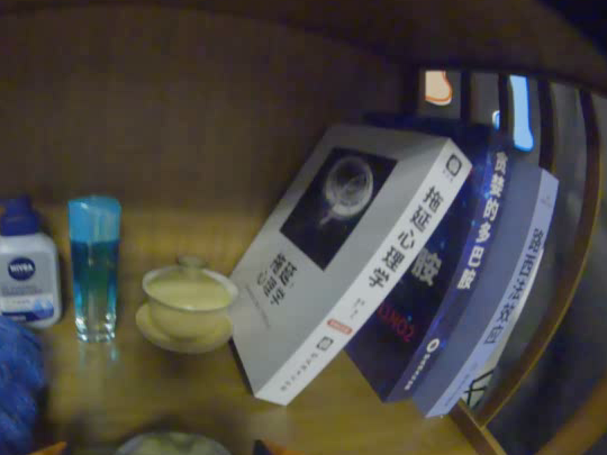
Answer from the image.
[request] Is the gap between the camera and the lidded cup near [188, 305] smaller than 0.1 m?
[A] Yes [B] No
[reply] B
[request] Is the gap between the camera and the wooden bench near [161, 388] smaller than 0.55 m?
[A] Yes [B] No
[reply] A
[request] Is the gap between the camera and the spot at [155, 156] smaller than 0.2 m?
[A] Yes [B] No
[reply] B
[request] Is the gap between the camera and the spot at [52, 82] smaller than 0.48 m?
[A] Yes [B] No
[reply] A
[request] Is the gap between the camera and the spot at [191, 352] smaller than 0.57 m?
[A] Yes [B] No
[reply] A
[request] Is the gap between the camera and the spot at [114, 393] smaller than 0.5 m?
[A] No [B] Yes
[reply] B
